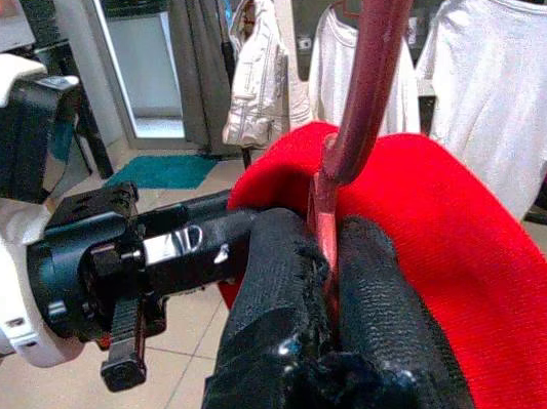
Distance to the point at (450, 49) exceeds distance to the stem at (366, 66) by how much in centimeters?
Around 79.4 centimetres.

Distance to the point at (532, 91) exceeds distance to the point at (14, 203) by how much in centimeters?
Around 60.6 centimetres.

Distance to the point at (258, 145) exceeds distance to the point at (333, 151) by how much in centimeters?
Around 87.7 centimetres.

